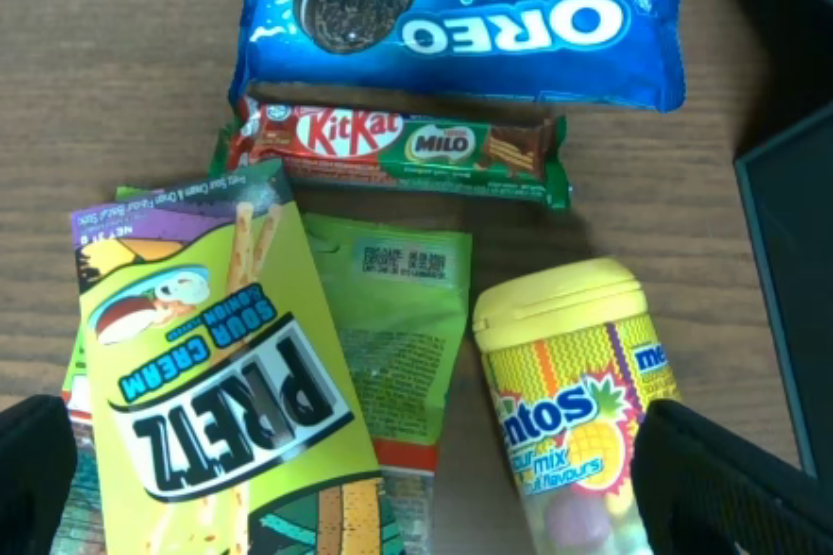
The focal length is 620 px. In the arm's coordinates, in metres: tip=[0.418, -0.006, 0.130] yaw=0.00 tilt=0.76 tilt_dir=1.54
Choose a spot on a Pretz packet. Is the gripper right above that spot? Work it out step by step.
Pretz packet: at (237, 461)
Spot straight below the gripper: (335, 421)
Error right in the image ≈ -0.029 m
Error up in the image ≈ -0.012 m
Image right, in the arm's axes = (cos(yaw), sin(yaw)) = (cos(0.00), sin(0.00)) = (1.000, 0.000)
Image up, in the arm's axes = (-sin(yaw), cos(yaw)) = (0.000, 1.000)
Move = error right · image right + error up · image up = -0.029 · (1.000, 0.000) + (-0.012) · (0.000, 1.000) = (-0.029, -0.012) m
Goal = tip + move = (0.418, -0.006) + (-0.029, -0.012) = (0.389, -0.018) m
Distance to move = √((-0.029)² + (-0.012)²) = 0.031 m
Lined up (within 0.02 m)? 0.031 ≥ 0.02, so no
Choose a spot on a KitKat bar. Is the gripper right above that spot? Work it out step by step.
KitKat bar: at (350, 148)
Spot straight below the gripper: (335, 421)
Error right in the image ≈ 0.004 m
Error up in the image ≈ 0.098 m
Image right, in the arm's axes = (cos(yaw), sin(yaw)) = (cos(0.00), sin(0.00)) = (1.000, 0.000)
Image up, in the arm's axes = (-sin(yaw), cos(yaw)) = (0.000, 1.000)
Move = error right · image right + error up · image up = 0.004 · (1.000, 0.000) + 0.098 · (0.000, 1.000) = (0.004, 0.098) m
Goal = tip + move = (0.418, -0.006) + (0.004, 0.098) = (0.422, 0.092) m
Distance to move = √(0.004² + 0.098²) = 0.098 m
Lined up (within 0.02 m)? 0.098 ≥ 0.02, so no
